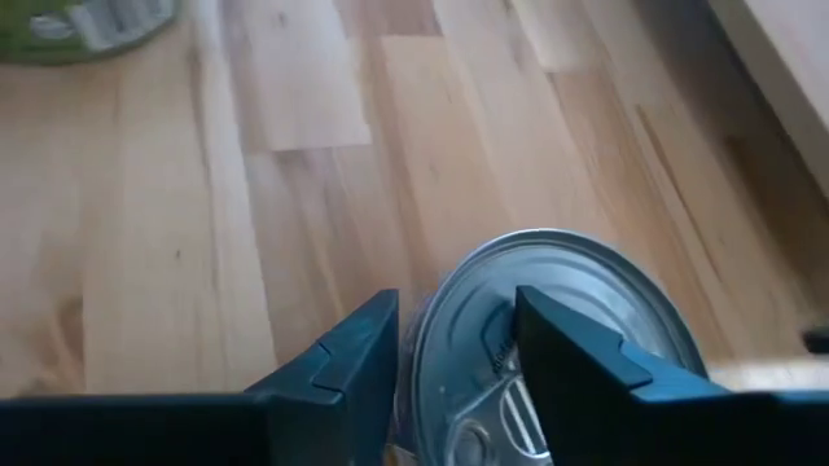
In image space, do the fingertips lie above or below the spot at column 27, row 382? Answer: In the photo, the fingertips are above the spot at column 27, row 382.
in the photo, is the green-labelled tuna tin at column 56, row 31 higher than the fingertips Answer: Yes.
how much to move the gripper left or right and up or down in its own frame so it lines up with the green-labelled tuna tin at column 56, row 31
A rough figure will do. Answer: In the gripper's frame, pointing the fingers straight at the green-labelled tuna tin at column 56, row 31 calls for a shift of 12 cm left and 7 cm up.
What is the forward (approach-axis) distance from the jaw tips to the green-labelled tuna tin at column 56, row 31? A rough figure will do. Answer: 5 cm in the pointing direction.
